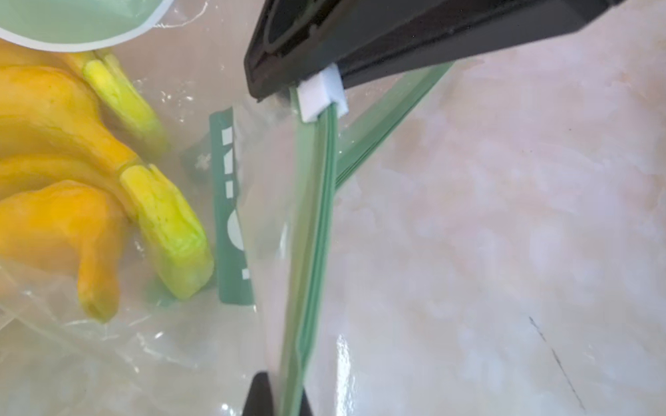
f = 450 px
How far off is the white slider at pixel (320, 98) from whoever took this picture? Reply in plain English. I'd estimate 10.2 cm.
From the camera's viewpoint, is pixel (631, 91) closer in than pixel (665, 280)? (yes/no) No.
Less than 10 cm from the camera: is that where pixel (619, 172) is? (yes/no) No.
